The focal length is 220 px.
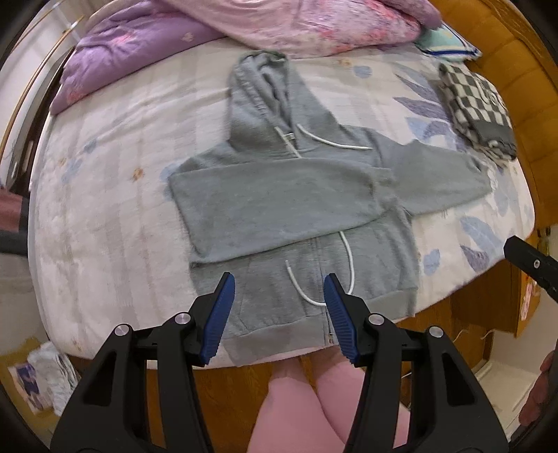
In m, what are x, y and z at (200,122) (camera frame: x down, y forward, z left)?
(-0.239, 0.428, 0.178)

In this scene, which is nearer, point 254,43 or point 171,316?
point 171,316

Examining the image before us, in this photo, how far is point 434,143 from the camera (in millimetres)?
450

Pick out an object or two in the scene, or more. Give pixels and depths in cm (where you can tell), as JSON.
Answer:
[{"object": "grey zip hoodie", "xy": [289, 195], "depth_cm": 40.5}, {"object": "folded checkered garment", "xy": [478, 105]}, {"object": "floral sheet", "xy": [115, 195], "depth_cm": 39.6}]

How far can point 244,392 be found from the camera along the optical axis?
2.903 ft

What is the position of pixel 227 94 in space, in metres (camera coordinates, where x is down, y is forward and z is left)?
(-0.320, 0.440, 0.123)

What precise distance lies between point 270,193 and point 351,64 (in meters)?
0.485

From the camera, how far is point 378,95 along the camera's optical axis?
1.528 feet

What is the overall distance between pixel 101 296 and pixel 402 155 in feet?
2.575

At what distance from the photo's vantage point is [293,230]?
393 mm

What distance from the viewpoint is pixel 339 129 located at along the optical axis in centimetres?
43.5

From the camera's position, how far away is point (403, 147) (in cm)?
43.7

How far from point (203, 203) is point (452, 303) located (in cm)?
138.7

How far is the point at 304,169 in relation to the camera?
0.412 m

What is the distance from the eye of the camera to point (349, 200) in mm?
407

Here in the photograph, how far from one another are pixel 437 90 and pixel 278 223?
75.2 cm
